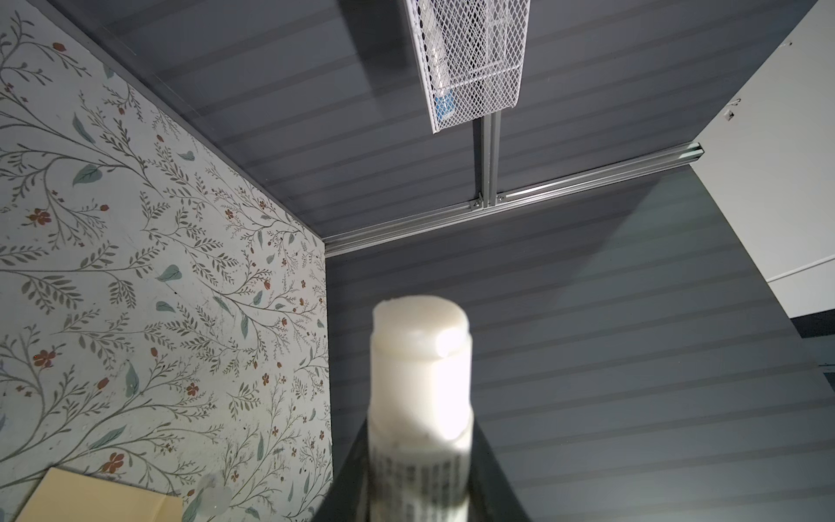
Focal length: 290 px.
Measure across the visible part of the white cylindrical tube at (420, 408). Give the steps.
Physical size ≈ 2.5 cm
Opposite edges: (369, 408), (471, 408)
Size in pixels = 471 − 369 = 102 px
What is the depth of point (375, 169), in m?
0.610
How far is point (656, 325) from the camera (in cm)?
59.5
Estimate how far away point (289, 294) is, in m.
0.588
